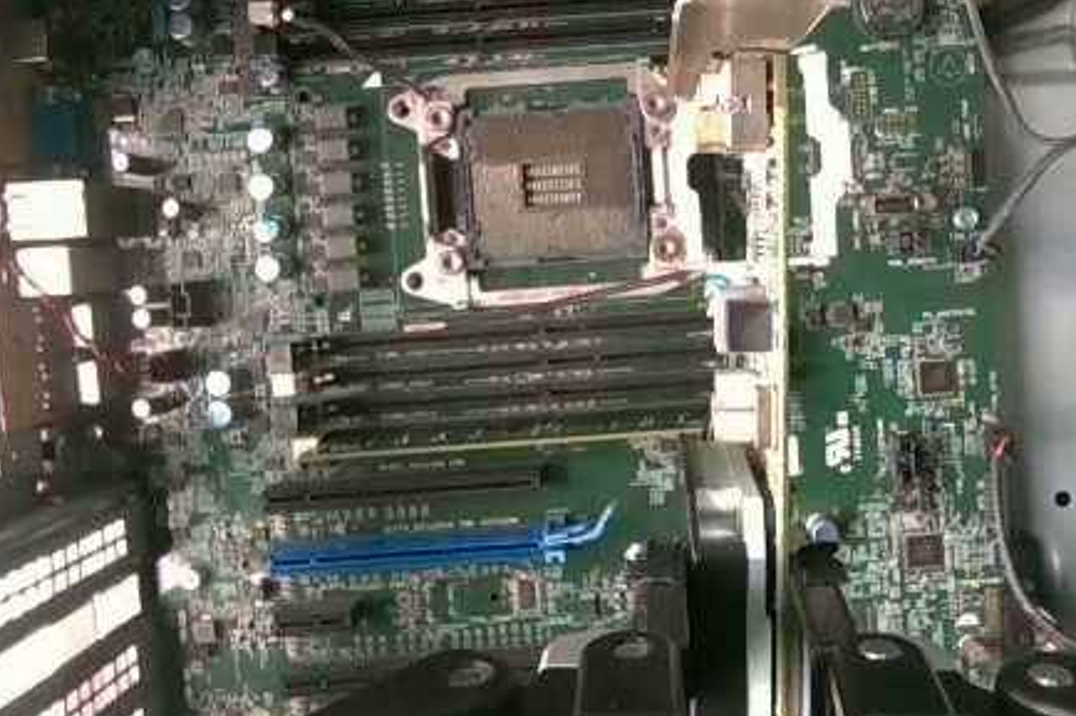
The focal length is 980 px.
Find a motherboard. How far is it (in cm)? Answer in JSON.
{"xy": [457, 286], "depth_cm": 31.8}
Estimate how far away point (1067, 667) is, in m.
0.103
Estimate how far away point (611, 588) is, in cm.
32.4
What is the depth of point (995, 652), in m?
0.328
